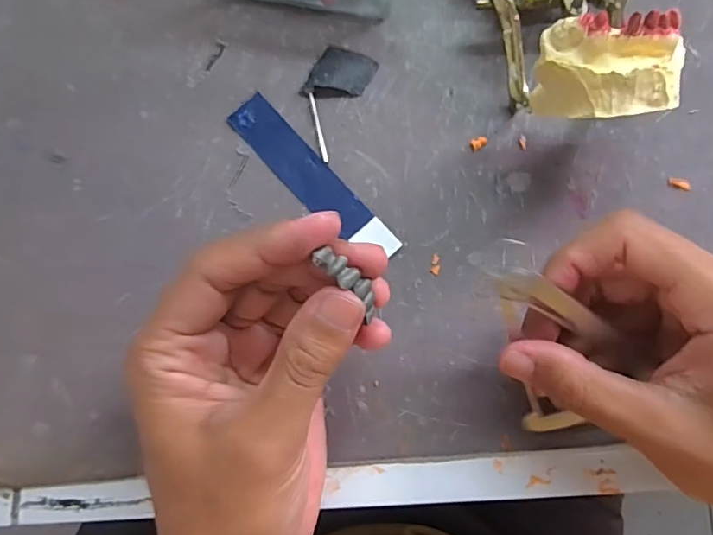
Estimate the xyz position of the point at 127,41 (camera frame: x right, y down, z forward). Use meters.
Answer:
(-0.112, -0.112, 0.271)

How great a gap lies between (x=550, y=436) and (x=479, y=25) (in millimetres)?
205

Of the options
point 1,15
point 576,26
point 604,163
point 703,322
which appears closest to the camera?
point 703,322

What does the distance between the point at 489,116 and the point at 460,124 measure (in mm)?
16

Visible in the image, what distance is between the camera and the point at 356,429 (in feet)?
0.762

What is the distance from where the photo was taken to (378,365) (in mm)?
236

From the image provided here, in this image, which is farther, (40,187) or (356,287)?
(40,187)

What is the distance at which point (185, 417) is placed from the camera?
0.174 meters

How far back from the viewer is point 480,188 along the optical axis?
24.8 centimetres

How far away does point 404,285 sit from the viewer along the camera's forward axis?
242mm

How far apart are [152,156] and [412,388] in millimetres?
165

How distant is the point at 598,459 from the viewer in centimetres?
22.6

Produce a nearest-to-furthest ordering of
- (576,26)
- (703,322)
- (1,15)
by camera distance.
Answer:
(703,322) < (576,26) < (1,15)

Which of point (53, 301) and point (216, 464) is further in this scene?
point (53, 301)

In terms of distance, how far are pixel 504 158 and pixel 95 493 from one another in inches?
9.45

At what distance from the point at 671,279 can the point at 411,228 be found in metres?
0.116

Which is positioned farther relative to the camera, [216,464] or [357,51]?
[357,51]

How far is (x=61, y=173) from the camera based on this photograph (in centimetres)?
25.9

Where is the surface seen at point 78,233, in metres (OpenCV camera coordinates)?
(-0.127, -0.016, 0.254)

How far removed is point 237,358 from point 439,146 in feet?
0.447

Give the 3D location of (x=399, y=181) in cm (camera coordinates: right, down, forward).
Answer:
(2.2, -4.1, 25.1)

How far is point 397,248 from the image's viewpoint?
244 mm

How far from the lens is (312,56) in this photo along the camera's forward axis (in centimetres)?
26.5
